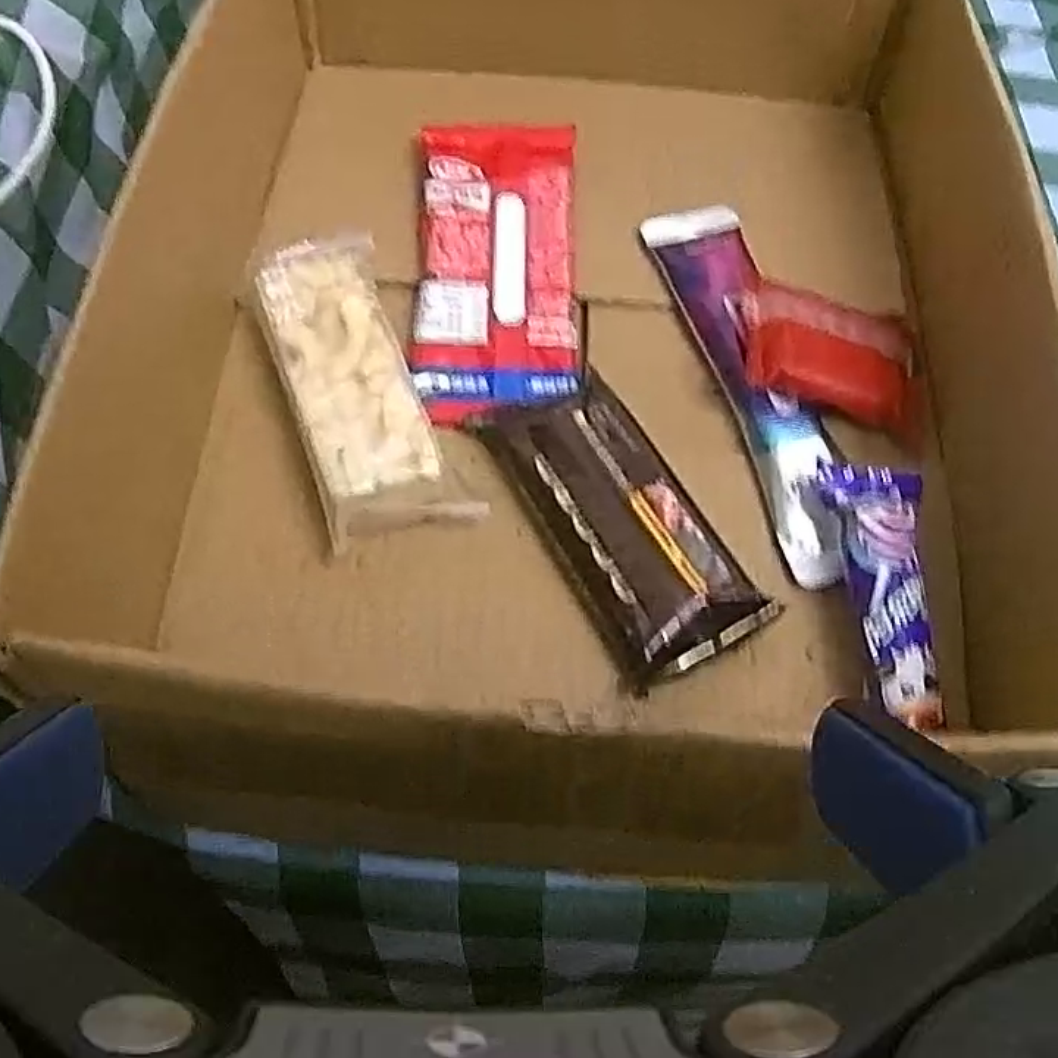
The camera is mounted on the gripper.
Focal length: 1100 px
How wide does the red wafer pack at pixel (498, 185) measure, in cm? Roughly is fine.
around 6 cm

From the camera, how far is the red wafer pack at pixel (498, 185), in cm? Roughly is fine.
around 42 cm

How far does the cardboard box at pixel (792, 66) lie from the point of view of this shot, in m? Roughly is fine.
around 0.45 m

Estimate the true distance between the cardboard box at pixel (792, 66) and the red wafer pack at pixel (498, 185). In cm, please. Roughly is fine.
around 15 cm

